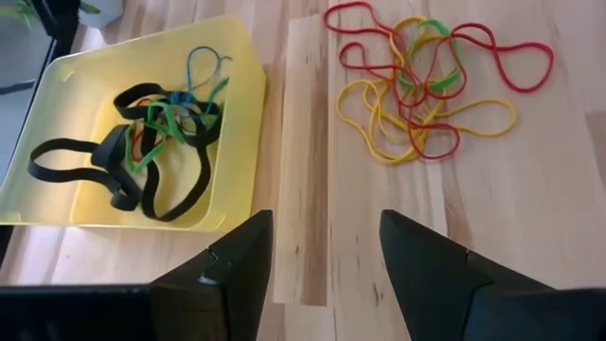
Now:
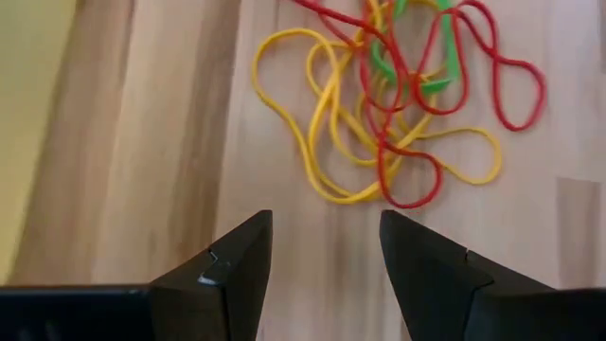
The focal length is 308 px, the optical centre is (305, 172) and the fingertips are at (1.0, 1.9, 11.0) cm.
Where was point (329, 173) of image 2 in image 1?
[383, 149]
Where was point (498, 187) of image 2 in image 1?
[518, 135]
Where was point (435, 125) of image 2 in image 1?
[451, 105]
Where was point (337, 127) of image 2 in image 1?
[384, 123]
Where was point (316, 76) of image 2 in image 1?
[369, 100]
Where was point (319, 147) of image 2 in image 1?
[376, 136]
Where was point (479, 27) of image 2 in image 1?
[477, 36]
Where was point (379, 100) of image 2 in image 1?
[407, 102]
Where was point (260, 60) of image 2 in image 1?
[340, 102]
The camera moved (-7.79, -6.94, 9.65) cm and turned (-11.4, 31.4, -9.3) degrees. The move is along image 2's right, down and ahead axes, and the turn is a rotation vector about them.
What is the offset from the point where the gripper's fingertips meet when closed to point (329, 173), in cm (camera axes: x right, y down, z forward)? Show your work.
Same point in image 1: (383, 149)
Lens distortion: small
Corrected for the turn = (383, 149) rotated by (11.4, -31.4, 9.3) degrees = (218, 83)
Disparity in x = 218 - 329 = -111 px
Pixels from centre = 218 - 305 = -87 px
Depth = (focal length * move right - pixels from centre * move ahead) / disparity = (308 * (-7.79) - (-87) * 9.65) / (-111) = (-2399.32 - (-839.55)) / (-111) = -1559.77 / (-111) = 14.1 cm
Right of the camera = (x - centre x) * depth / focal length = (329 - 305) * 14.1 / 308 = 1.1 cm
Down from the camera = (y - centre y) * depth / focal length = (173 - 172) * 14.1 / 308 = 0.0 cm
Offset = (right, down, depth) - fingertips = (1.1, 0.0, 14.1) - (1.0, 1.9, 11.0) = (0.1, -1.9, 3.1) cm
Between the fingers? no
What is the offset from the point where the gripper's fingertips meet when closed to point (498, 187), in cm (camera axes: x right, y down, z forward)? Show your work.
Same point in image 1: (518, 135)
Lens distortion: small
Corrected for the turn = (518, 135) rotated by (11.4, -31.4, 9.3) degrees = (333, 100)
Disparity in x = 333 - 498 = -165 px
Pixels from centre = 333 - 305 = 28 px
Depth = (focal length * move right - pixels from centre * move ahead) / disparity = (308 * (-7.79) - 28 * 9.65) / (-165) = (-2399.32 - 270.2) / (-165) = -2669.52 / (-165) = 16.2 cm
Right of the camera = (x - centre x) * depth / focal length = (498 - 305) * 16.2 / 308 = 10.2 cm
Down from the camera = (y - centre y) * depth / focal length = (187 - 172) * 16.2 / 308 = 0.8 cm
Offset = (right, down, depth) - fingertips = (10.2, 0.8, 16.2) - (1.0, 1.9, 11.0) = (9.2, -1.1, 5.2) cm
Between the fingers? no
